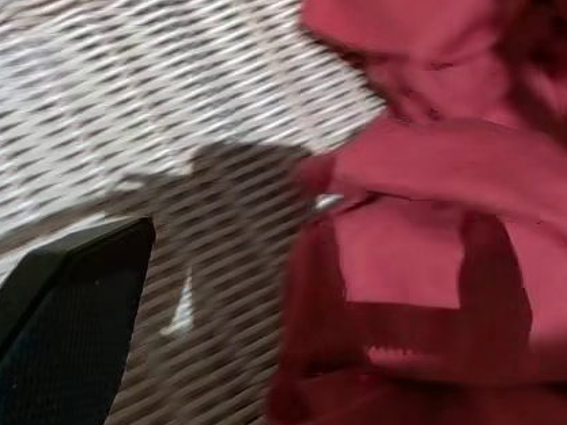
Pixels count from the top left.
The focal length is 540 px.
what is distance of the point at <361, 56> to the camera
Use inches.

8.9 inches

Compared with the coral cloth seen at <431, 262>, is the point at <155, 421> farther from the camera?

yes

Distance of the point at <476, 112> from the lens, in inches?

7.9 inches

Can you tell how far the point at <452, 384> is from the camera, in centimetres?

15.6 centimetres

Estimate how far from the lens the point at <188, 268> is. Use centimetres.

20.0 centimetres

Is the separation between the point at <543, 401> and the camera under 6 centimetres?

no

